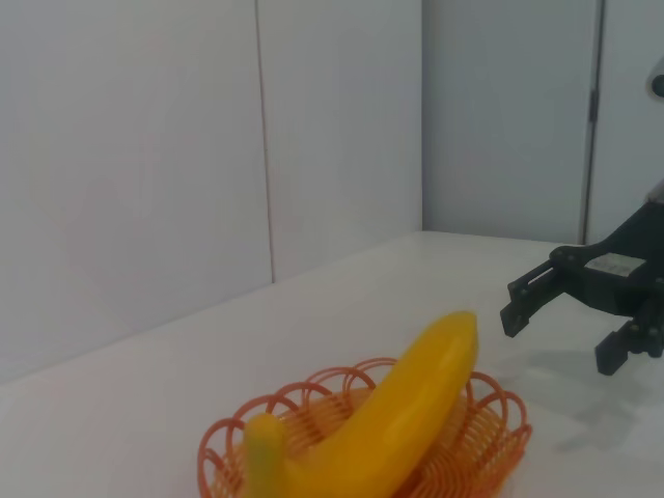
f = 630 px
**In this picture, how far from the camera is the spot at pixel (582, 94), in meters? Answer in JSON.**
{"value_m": 0.852}

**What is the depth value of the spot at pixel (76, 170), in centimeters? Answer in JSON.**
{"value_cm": 52.0}

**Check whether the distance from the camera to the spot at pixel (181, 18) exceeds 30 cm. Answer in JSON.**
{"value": true}

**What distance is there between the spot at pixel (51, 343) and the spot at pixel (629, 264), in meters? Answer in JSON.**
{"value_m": 0.436}

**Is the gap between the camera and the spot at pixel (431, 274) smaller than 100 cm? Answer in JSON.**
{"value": true}

